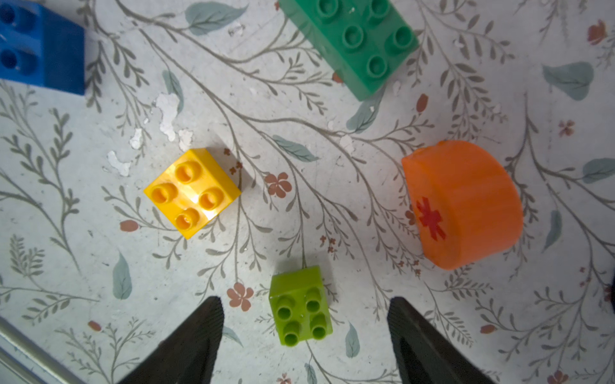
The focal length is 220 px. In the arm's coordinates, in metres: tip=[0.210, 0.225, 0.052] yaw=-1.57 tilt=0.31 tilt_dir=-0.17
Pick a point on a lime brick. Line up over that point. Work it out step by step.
Lime brick: at (299, 306)
Spot straight below the gripper: (302, 260)
Offset right in the picture ≈ -0.003 m
Offset up in the picture ≈ -0.017 m
Picture right, in the arm's axes = (cos(yaw), sin(yaw)) = (cos(-1.57), sin(-1.57)) = (0.001, -1.000)
Picture up, in the arm's axes = (-sin(yaw), cos(yaw)) = (1.000, 0.001)
Move = offset right * picture right + offset up * picture up = -0.003 * (0.001, -1.000) + (-0.017) * (1.000, 0.001) = (-0.017, 0.003) m
Target = tip + move = (0.210, 0.225) + (-0.017, 0.003) = (0.193, 0.228) m
Length of the move = sqrt((-0.017)^2 + 0.003^2) = 0.017 m
Lined up before the move (within 0.02 m)? 0.017 < 0.02, so yes
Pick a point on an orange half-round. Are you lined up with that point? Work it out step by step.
Orange half-round: at (465, 203)
Spot straight below the gripper: (302, 260)
Offset right in the picture ≈ 0.073 m
Offset up in the picture ≈ 0.044 m
Picture right, in the arm's axes = (cos(yaw), sin(yaw)) = (cos(-1.57), sin(-1.57)) = (0.001, -1.000)
Picture up, in the arm's axes = (-sin(yaw), cos(yaw)) = (1.000, 0.001)
Move = offset right * picture right + offset up * picture up = 0.073 * (0.001, -1.000) + 0.044 * (1.000, 0.001) = (0.044, -0.073) m
Target = tip + move = (0.210, 0.225) + (0.044, -0.073) = (0.254, 0.152) m
Length of the move = sqrt(0.044^2 + (-0.073)^2) = 0.085 m
Lined up (within 0.02 m)? 0.085 >= 0.02, so no
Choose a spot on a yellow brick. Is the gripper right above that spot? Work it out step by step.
Yellow brick: at (192, 192)
Spot straight below the gripper: (302, 260)
Offset right in the picture ≈ -0.056 m
Offset up in the picture ≈ 0.045 m
Picture right, in the arm's axes = (cos(yaw), sin(yaw)) = (cos(-1.57), sin(-1.57)) = (0.001, -1.000)
Picture up, in the arm's axes = (-sin(yaw), cos(yaw)) = (1.000, 0.001)
Move = offset right * picture right + offset up * picture up = -0.056 * (0.001, -1.000) + 0.045 * (1.000, 0.001) = (0.045, 0.056) m
Target = tip + move = (0.210, 0.225) + (0.045, 0.056) = (0.255, 0.281) m
Length of the move = sqrt(0.045^2 + 0.056^2) = 0.072 m
Lined up (within 0.02 m)? 0.072 >= 0.02, so no
